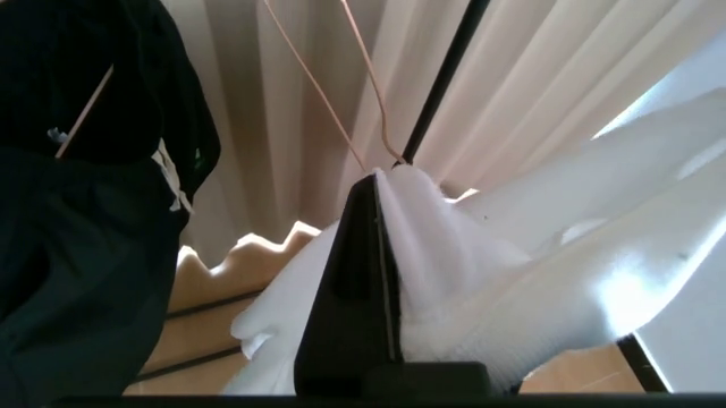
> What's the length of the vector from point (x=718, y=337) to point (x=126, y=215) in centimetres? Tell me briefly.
~158.0 centimetres
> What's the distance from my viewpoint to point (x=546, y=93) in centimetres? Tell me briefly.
Somewhere near 104.8 centimetres.
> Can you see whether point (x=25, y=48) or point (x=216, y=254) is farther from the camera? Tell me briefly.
Point (x=216, y=254), by depth.
